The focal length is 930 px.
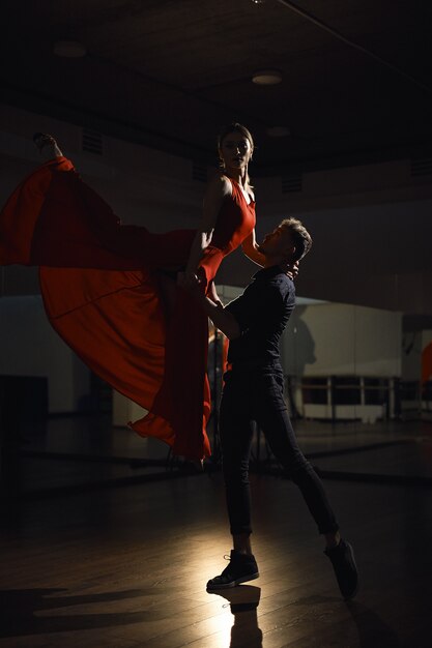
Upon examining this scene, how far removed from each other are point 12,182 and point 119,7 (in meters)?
2.42

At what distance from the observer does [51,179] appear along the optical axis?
4078 millimetres

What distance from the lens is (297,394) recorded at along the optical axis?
877 cm

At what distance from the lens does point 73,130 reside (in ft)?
25.9

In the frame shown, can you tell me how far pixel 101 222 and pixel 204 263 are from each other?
0.59 metres

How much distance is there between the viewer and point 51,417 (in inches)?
331

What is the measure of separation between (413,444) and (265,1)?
17.9 feet

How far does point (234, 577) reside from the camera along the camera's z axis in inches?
149

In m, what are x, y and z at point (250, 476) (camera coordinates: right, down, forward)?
(0.28, 1.25, 7.64)

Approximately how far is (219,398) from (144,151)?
2.40 meters

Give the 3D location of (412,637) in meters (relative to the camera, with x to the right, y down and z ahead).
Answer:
(0.66, 1.05, 3.12)

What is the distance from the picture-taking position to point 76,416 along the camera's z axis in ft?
28.7

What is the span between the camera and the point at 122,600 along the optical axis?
362 cm

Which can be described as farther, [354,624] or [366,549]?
[366,549]

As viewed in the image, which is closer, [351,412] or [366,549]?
[366,549]

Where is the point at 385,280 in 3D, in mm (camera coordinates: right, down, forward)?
(1668, -432, 9141)

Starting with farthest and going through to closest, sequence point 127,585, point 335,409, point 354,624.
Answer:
1. point 335,409
2. point 127,585
3. point 354,624

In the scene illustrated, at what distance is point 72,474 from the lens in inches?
291

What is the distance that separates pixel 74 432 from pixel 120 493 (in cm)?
235

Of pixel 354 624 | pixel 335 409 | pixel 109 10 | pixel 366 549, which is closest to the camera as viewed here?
pixel 354 624

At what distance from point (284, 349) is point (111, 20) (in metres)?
3.84

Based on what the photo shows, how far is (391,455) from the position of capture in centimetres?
869

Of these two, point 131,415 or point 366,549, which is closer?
point 366,549
